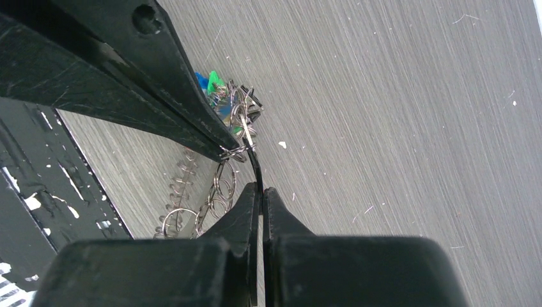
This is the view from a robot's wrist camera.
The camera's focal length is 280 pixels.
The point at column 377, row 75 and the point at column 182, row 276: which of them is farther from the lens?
The point at column 377, row 75
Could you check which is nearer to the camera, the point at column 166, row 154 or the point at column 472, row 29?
The point at column 166, row 154
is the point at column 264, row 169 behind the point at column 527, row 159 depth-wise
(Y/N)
N
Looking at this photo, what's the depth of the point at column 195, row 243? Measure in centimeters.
3.5 centimetres
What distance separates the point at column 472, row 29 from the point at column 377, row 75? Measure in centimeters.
19.7 centimetres
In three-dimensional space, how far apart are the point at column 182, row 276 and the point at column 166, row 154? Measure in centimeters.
27.5 centimetres
